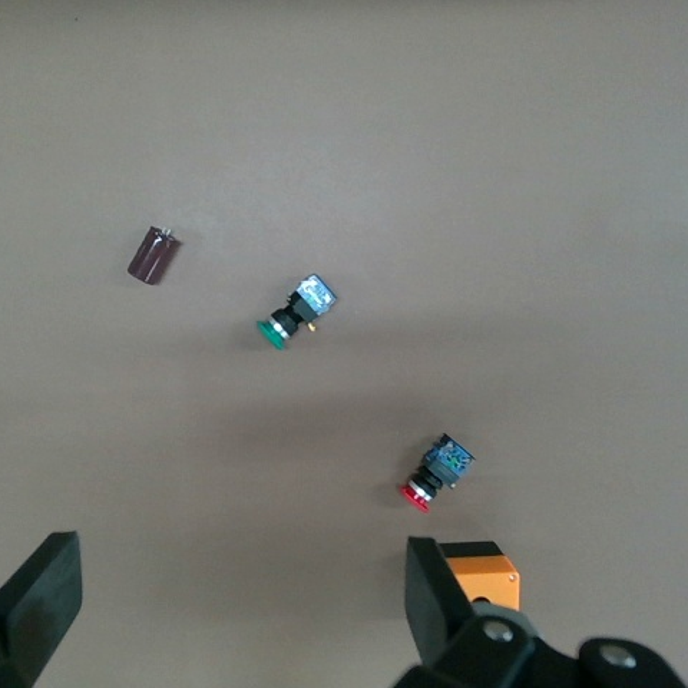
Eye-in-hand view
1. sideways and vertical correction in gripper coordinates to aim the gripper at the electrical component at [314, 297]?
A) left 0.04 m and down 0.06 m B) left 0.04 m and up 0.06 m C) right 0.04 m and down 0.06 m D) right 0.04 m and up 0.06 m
D
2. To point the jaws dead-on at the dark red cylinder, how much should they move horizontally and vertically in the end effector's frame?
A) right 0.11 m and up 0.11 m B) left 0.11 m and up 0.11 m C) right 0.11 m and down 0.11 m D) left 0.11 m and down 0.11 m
B
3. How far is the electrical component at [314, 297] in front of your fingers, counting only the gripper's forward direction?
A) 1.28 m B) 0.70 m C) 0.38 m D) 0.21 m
C
